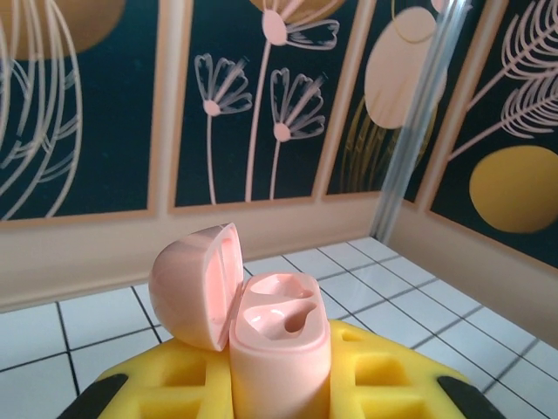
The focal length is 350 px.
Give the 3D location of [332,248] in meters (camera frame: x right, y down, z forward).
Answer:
(0.127, 0.085, 0.793)

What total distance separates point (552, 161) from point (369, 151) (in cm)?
34.8

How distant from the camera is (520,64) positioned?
0.671m

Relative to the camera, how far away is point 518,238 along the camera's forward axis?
2.297 feet

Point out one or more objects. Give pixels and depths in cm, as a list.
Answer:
- pink charging case [282,345]: 6.2 cm
- lid [193,284]: 6.4 cm

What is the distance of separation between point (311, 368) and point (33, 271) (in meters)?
0.542

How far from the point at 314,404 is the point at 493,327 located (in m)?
0.701

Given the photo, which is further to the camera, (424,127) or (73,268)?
(424,127)

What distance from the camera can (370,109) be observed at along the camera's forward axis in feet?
2.458

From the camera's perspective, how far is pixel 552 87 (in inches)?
25.06

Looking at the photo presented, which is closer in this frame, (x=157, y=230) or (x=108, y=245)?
(x=108, y=245)

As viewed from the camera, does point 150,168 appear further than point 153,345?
Yes

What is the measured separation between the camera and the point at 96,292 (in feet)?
1.672

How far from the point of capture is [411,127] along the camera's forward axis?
84.3cm

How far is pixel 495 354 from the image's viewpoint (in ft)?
1.812

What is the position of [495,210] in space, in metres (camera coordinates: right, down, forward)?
(0.466, -0.001, 0.730)

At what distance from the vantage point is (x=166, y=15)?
444 millimetres

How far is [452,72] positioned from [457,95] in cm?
5.4
